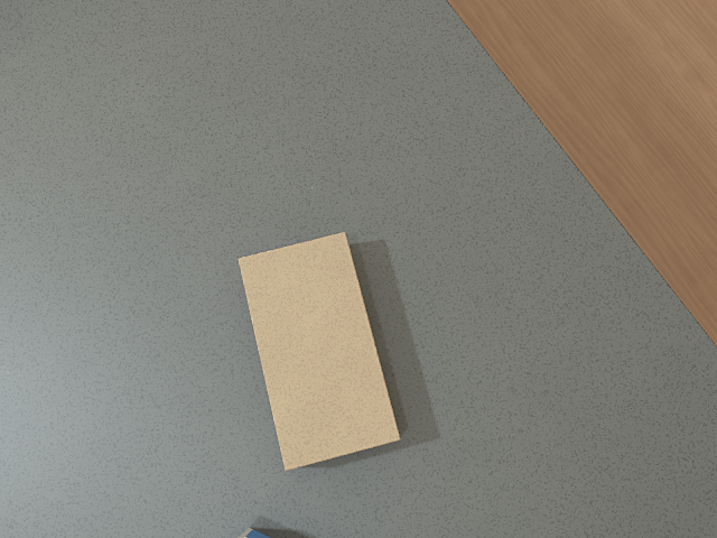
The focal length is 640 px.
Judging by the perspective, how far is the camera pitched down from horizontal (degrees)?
76
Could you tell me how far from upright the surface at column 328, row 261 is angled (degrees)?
90
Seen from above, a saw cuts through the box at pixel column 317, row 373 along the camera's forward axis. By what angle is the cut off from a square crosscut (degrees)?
75
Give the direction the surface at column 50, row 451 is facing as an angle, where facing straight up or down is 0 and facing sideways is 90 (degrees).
0
